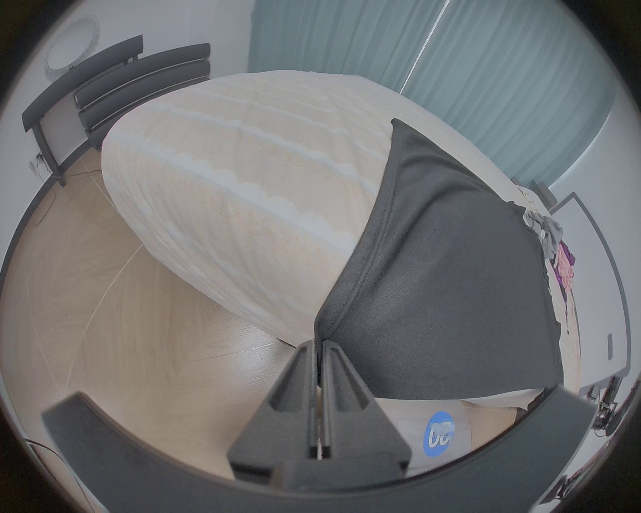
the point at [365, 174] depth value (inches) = 6.6
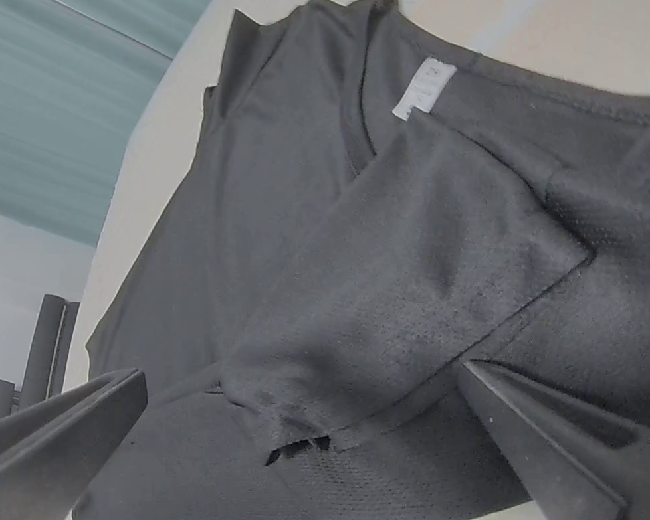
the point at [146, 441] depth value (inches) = 9.6
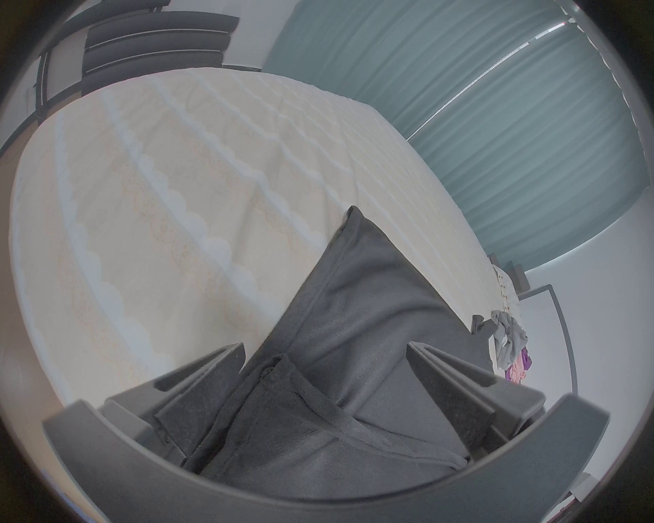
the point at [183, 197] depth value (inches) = 4.4
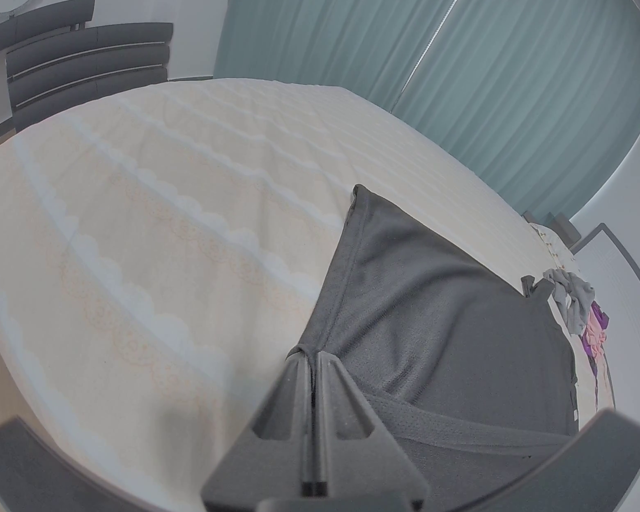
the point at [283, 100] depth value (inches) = 16.7
